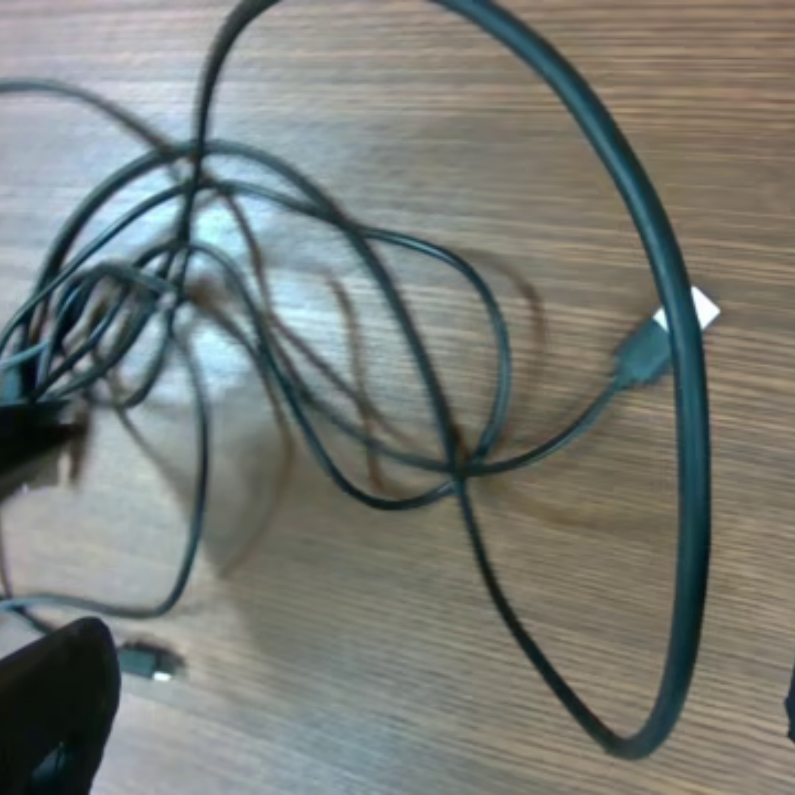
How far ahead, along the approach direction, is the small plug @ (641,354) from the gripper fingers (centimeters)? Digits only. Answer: 13
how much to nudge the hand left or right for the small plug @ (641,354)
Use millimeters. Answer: 51 right
